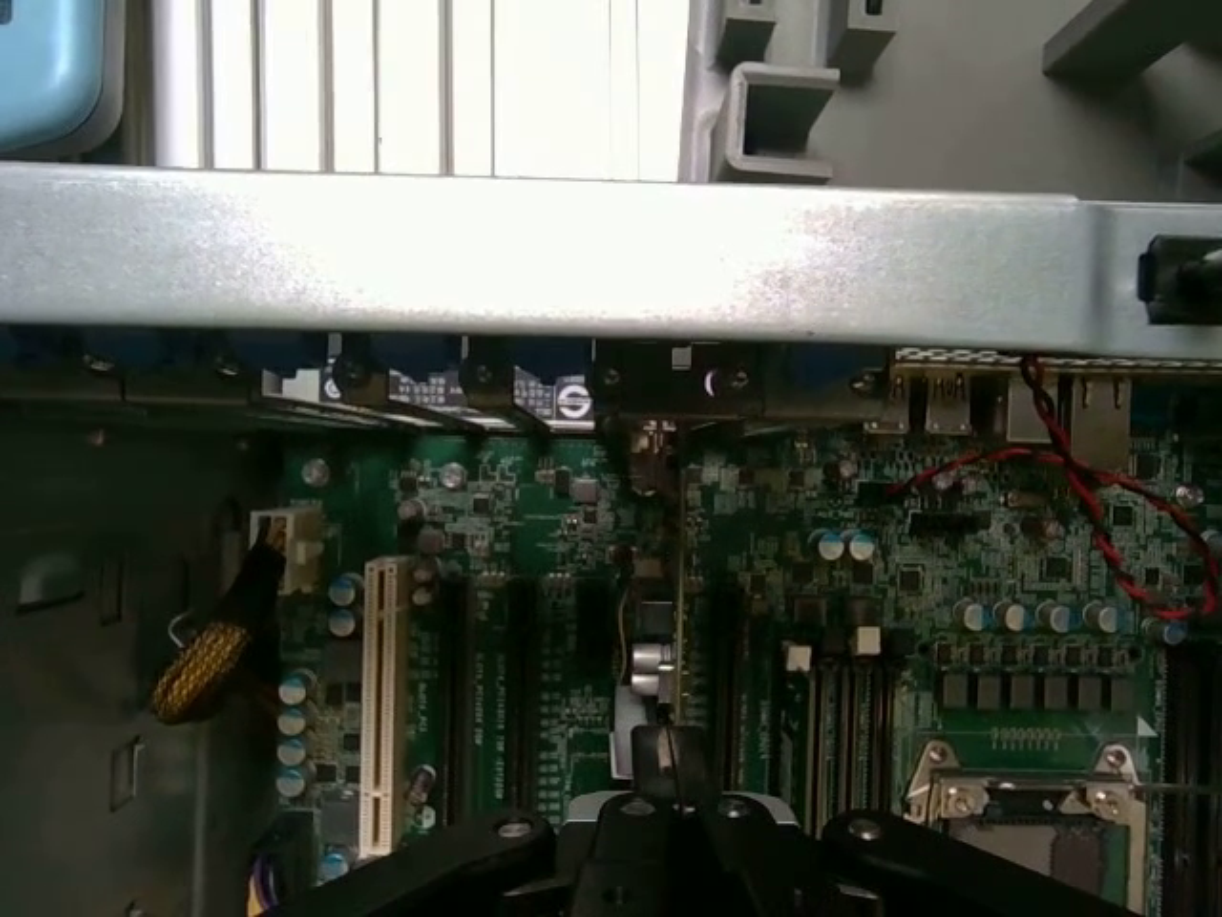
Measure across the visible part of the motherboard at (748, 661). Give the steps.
True span ≈ 27.3 cm
Endpoints: (282, 643), (1165, 678)
Span in pixels = √((1165 - 282)² + (678 - 643)²) = 884 px
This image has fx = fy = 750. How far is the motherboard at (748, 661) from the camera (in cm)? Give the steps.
Distance from the camera = focal length × true span / span in pixels = 750 × 27.3 / 884 = 23.2 cm
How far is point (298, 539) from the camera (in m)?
0.209
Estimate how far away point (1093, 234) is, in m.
0.080
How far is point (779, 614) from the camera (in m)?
0.230
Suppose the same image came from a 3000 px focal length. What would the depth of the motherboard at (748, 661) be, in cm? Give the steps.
Distance from the camera = focal length × true span / span in pixels = 3000 × 27.3 / 884 = 92.6 cm
